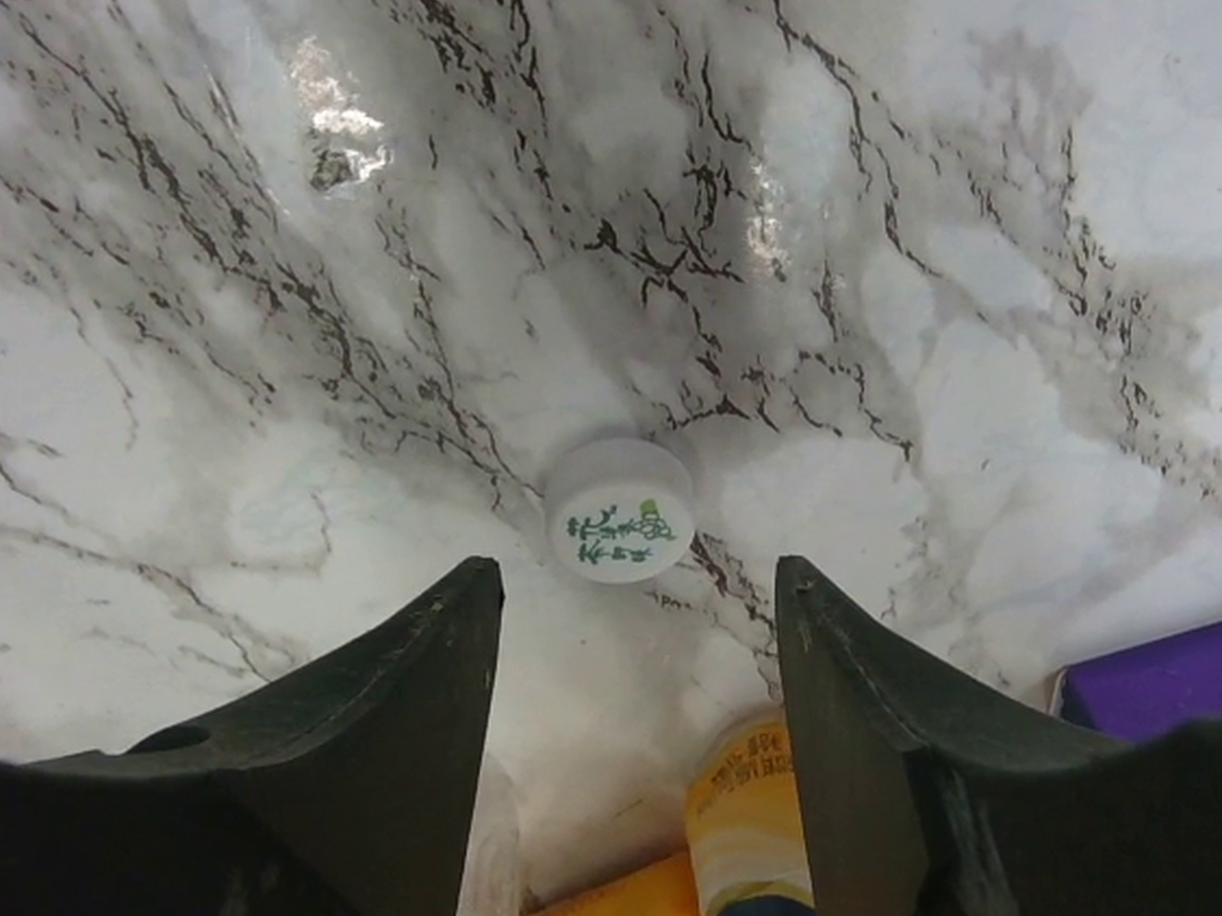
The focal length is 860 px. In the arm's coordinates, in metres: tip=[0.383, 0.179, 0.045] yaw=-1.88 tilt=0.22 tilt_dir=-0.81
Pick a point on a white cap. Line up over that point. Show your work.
White cap: pixel (621, 511)
Going straight down, the gripper lands at: (627, 507)
Offset right in the image ≈ -0.002 m
Offset up in the image ≈ -0.002 m
Image right, in the arm's axes = (cos(yaw), sin(yaw)) = (cos(-1.88), sin(-1.88)) = (-0.304, -0.953)
Image up, in the arm's axes = (-sin(yaw), cos(yaw)) = (0.953, -0.304)
Move = offset right × image right + offset up × image up = -0.002 × (-0.304, -0.953) + (-0.002) × (0.953, -0.304) = (-0.001, 0.003) m
Goal = tip + move = (0.383, 0.179) + (-0.001, 0.003) = (0.382, 0.182) m
Length of the move = √((-0.001)² + 0.003²) = 0.003 m
Lined up to begin with (within 0.02 m)? 0.003 < 0.02, so yes
